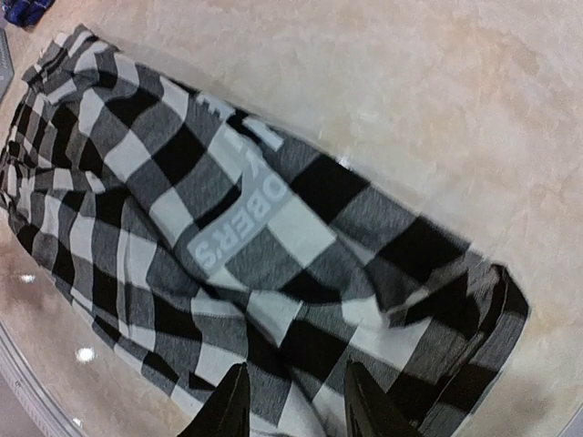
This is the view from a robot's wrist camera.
The gap between the jaw tips and the cloth at (213, 245) is about 4.5 inches.
